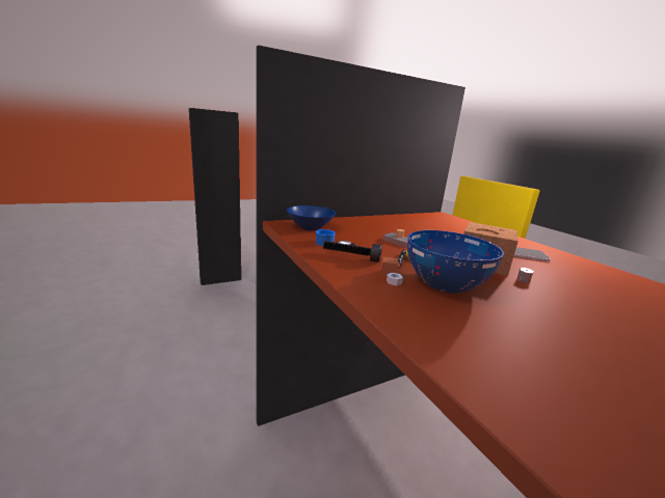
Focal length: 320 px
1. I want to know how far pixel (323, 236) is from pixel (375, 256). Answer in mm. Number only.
145
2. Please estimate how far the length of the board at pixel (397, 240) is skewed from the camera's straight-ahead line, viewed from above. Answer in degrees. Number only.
47
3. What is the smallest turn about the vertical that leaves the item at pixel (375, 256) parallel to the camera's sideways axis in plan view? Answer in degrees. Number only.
15
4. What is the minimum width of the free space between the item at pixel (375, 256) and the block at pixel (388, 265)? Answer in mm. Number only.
28
